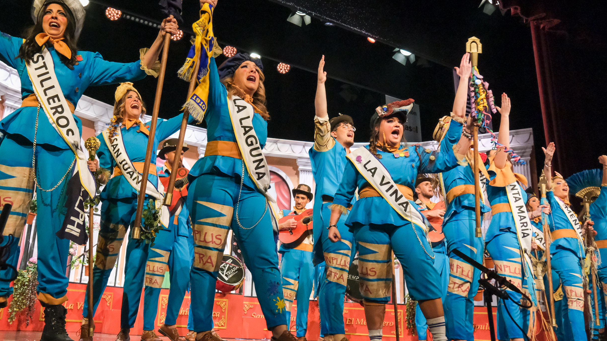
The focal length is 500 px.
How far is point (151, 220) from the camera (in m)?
3.973
